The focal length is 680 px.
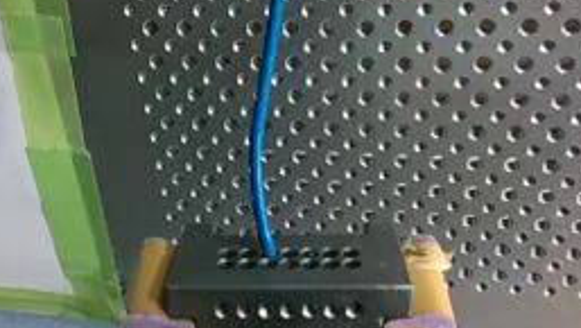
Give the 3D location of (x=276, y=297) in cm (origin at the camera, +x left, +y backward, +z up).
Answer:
(0.2, -10.3, -2.0)

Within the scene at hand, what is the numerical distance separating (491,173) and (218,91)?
162 millimetres

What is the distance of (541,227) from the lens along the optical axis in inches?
15.77

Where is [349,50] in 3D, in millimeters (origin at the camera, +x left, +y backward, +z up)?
(-31, -359, 60)

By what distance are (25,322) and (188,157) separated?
23.6cm

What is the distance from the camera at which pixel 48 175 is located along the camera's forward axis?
0.43 m

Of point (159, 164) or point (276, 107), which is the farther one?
point (159, 164)

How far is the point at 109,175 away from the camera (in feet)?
1.43

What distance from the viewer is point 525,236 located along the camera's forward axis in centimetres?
40.8

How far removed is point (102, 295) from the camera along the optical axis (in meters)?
0.50

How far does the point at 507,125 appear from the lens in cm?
36.8

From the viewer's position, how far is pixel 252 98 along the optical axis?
15.22 inches

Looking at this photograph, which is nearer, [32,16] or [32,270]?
[32,16]

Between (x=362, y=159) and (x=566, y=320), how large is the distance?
16.8 centimetres

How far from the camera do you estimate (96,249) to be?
47.2 cm

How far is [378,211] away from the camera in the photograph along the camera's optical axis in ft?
1.36

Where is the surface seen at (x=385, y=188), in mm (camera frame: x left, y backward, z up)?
(-56, -404, -15)

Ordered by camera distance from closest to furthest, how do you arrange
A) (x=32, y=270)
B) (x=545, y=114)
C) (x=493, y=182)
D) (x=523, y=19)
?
(x=523, y=19) < (x=545, y=114) < (x=493, y=182) < (x=32, y=270)

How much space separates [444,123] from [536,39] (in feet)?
0.22

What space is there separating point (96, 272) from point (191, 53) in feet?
0.64

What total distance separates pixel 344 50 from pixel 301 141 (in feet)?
0.21

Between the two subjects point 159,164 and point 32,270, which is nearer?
point 159,164

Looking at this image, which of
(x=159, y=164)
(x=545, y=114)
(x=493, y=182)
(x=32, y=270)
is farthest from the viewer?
(x=32, y=270)
